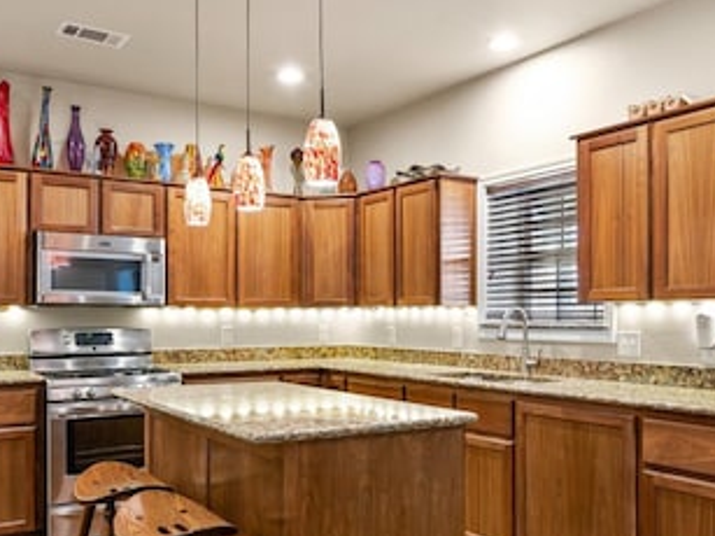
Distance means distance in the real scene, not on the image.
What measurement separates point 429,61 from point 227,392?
2547 millimetres

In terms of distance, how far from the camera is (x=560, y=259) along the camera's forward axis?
4.41 meters

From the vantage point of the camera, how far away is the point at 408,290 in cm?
507

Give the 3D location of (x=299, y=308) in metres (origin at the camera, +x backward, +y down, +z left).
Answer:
(-5.90, 0.33, 0.46)

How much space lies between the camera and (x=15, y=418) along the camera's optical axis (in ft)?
13.6

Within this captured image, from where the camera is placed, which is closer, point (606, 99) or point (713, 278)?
point (713, 278)

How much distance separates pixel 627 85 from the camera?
399 centimetres

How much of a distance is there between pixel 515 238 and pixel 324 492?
286 centimetres

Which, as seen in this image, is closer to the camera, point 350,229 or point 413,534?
point 413,534

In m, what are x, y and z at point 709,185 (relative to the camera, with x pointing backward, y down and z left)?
(-3.22, -0.34, -1.46)

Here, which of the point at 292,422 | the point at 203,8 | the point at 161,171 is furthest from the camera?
the point at 161,171

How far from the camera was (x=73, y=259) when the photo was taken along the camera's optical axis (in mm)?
4618

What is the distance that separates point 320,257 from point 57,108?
206cm

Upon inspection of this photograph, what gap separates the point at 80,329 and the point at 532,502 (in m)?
2.99

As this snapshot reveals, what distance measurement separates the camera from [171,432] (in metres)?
3.10

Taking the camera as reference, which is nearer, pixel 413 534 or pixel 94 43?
pixel 413 534

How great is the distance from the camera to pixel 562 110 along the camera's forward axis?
4.39 m

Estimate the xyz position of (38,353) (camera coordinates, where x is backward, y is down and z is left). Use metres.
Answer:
(-4.62, 0.53, 1.99)

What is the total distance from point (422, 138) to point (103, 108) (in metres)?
2.23

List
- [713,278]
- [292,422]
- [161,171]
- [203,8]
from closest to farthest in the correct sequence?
[292,422], [713,278], [203,8], [161,171]

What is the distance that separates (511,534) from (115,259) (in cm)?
290

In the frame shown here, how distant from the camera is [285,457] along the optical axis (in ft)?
7.34

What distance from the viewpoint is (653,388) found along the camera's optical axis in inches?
140
